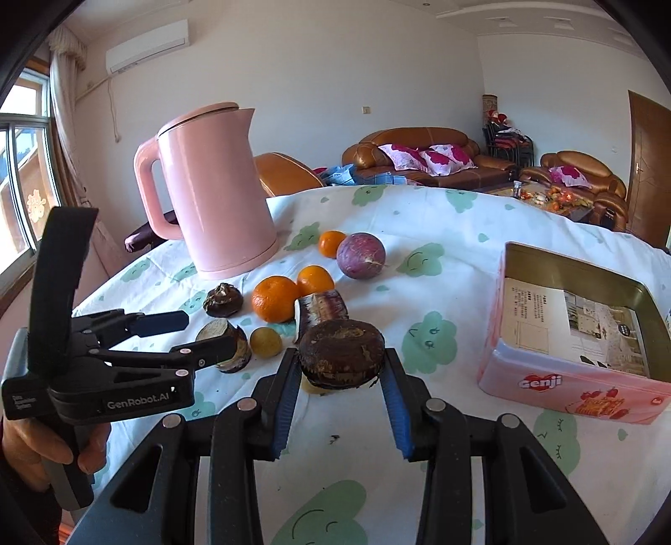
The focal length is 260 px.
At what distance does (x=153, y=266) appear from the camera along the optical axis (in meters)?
0.375

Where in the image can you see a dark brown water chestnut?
[342,350]

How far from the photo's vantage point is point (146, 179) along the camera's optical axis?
0.919 ft

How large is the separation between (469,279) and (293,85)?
2639mm

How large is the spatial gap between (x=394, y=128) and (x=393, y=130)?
245 millimetres

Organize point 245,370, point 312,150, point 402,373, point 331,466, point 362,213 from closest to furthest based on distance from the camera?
1. point 402,373
2. point 331,466
3. point 245,370
4. point 362,213
5. point 312,150

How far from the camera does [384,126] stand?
99.62 inches

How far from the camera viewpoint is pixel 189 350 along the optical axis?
0.136m

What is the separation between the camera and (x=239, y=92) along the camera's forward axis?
5.637 ft

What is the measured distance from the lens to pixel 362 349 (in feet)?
0.347

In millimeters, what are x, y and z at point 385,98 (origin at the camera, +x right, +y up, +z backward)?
(545, 2211, -2364)

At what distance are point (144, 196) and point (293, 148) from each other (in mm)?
2314

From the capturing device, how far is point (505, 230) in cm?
26.1

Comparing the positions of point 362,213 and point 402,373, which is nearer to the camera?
point 402,373

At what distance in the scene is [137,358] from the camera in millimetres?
111

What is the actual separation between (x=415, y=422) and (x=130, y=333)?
211 mm

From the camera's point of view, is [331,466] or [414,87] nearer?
[331,466]

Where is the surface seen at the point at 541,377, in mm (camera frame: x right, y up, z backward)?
(125, -55, -116)

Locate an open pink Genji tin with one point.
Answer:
[583, 330]
